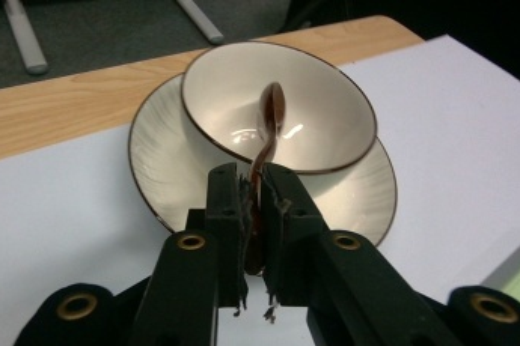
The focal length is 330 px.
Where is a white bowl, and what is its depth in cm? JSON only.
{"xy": [327, 133], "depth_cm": 21.5}
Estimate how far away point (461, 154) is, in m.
0.304
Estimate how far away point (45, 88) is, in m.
0.289
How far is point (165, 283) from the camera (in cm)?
6.0
